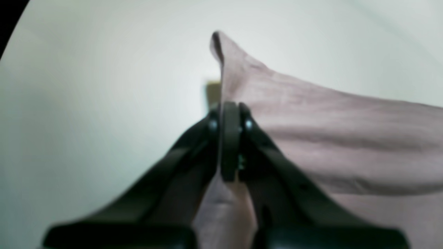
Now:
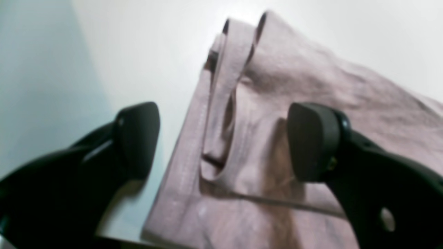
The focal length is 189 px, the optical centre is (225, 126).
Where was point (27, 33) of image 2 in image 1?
out of view
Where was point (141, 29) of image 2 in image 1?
out of view
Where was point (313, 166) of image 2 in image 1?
on the gripper
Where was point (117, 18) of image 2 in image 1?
out of view
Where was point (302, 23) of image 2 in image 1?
out of view
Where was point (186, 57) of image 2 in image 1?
out of view
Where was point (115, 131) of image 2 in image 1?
on the gripper
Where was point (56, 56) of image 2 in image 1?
out of view
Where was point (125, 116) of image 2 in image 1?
on the gripper
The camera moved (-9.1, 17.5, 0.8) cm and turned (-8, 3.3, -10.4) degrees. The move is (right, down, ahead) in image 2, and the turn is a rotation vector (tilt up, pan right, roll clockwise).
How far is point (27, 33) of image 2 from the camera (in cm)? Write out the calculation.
Match in image 1: out of view, so can't triangulate
Depth: about 11.1 cm
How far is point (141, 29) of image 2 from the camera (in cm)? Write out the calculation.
Match in image 1: out of view, so can't triangulate
Depth: about 12.4 cm
